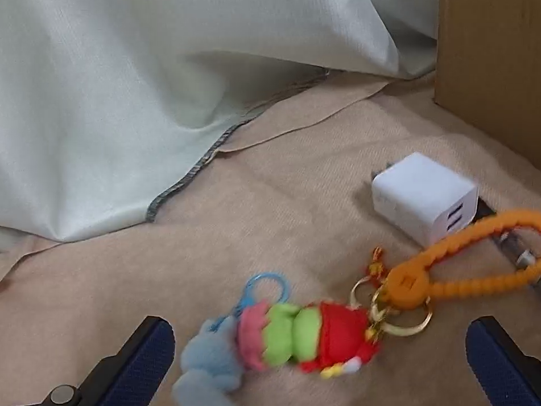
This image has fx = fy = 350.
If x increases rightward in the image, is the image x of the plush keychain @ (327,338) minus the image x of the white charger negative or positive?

negative

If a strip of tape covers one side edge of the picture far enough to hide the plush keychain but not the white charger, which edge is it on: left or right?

left

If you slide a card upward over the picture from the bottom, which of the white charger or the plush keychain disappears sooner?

the plush keychain

